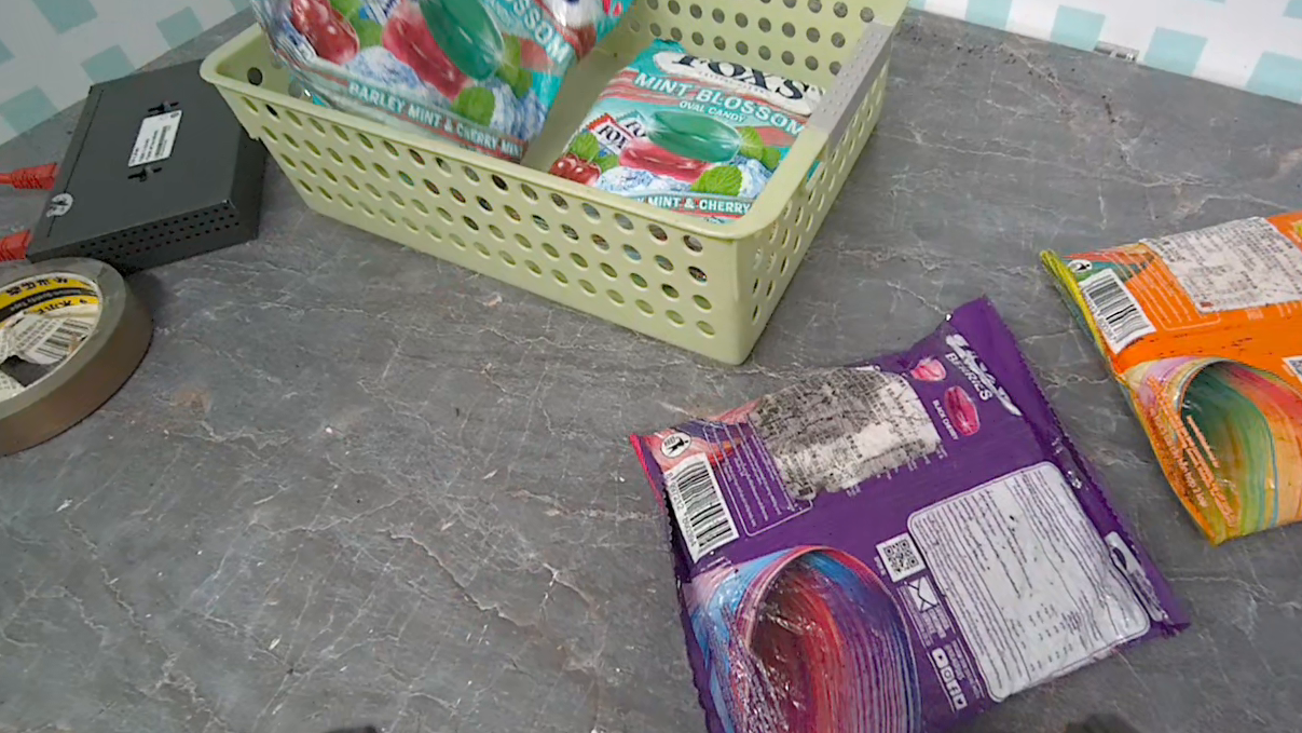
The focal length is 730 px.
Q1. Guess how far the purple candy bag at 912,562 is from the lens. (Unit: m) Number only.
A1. 0.239

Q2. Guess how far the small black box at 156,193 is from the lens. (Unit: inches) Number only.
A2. 15.3

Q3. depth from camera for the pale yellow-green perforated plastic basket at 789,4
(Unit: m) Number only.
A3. 0.416

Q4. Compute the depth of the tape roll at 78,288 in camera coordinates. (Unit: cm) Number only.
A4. 35.8

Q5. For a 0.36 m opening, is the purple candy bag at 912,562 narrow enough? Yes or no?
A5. yes

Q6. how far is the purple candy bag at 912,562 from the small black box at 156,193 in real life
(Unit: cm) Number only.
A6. 42.1

